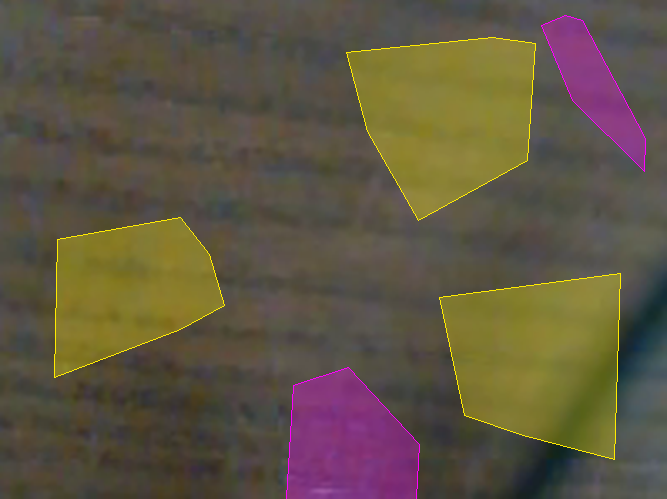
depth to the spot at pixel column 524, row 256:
0.097 m
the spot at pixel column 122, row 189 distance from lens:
0.092 m
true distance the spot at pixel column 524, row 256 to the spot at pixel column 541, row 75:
0.016 m
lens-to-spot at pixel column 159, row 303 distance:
0.094 m
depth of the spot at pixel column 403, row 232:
0.096 m
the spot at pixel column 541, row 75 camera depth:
0.095 m
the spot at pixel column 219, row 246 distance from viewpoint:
0.094 m
